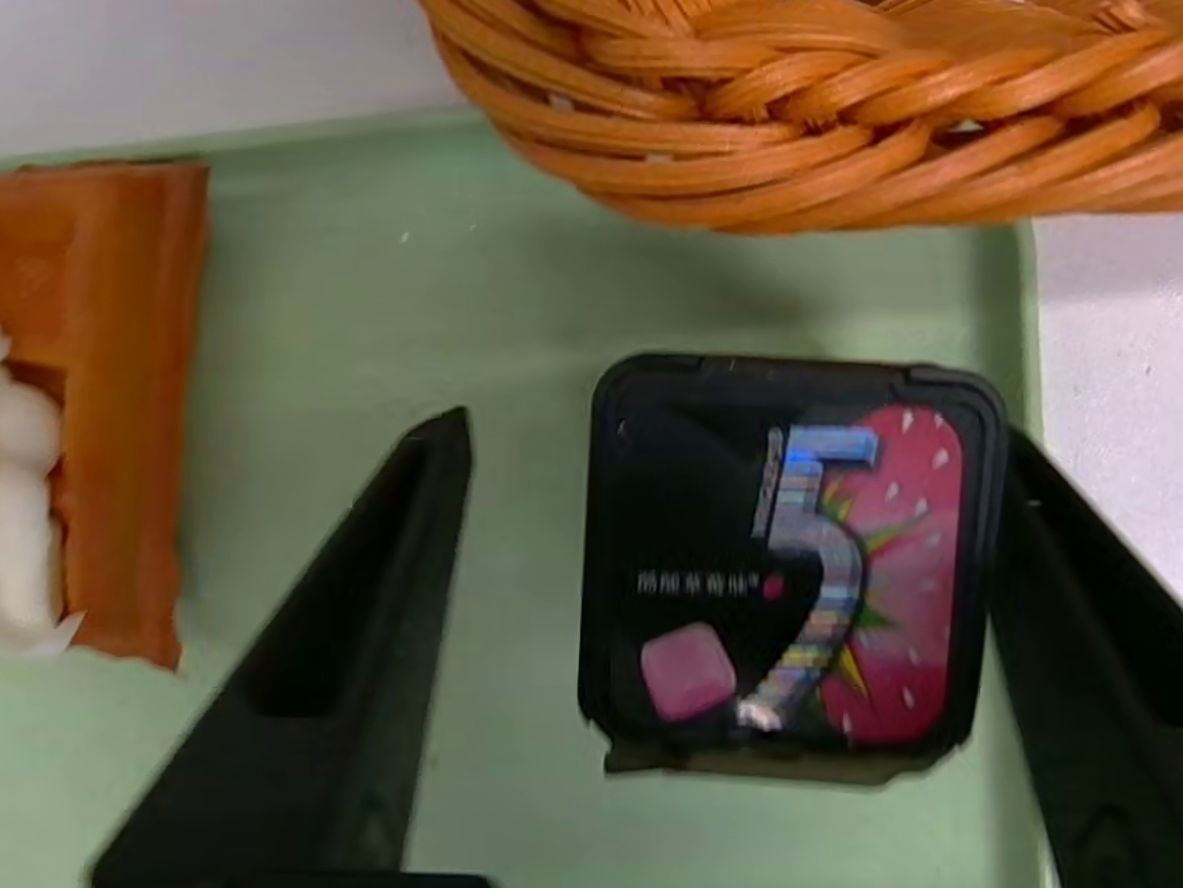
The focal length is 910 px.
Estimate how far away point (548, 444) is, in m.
0.182
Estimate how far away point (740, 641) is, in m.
0.093
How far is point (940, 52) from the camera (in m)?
0.083
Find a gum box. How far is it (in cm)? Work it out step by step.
Pixel: (789, 558)
Endpoints: (782, 776), (801, 361)
Apparent size = √((801 − 782)² + (776 − 361)²) = 415 px
Actual size ≈ 4.3 cm
Depth = focal length × actual size ÷ apparent size = 910 × 4.3 ÷ 415 = 9.4 cm
